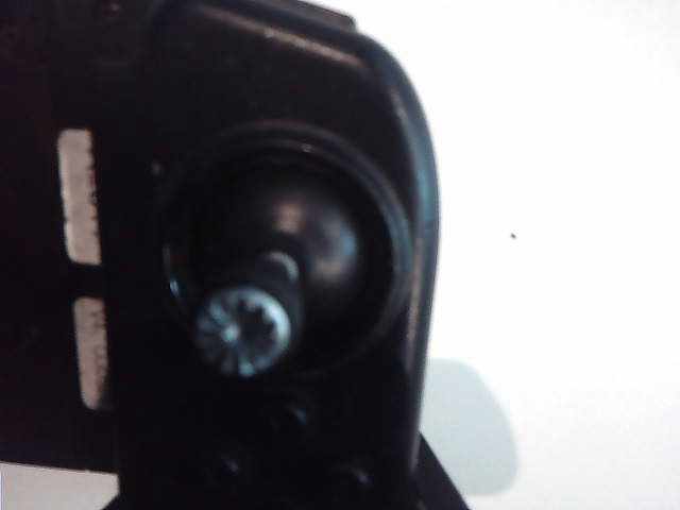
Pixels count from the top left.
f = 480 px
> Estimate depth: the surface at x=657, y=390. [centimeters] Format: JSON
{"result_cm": 10.3}
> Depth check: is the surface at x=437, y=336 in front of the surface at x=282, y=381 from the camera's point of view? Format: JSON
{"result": false}
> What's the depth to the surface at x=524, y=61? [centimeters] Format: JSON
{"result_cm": 8.3}
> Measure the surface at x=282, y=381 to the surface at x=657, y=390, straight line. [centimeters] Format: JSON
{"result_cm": 8.5}
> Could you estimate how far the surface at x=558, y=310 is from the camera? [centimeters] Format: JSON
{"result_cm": 9.8}
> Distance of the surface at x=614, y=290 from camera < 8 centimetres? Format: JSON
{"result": false}
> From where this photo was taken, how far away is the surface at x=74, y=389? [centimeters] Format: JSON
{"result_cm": 7.9}
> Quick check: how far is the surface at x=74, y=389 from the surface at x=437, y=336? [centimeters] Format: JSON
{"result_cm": 6.8}
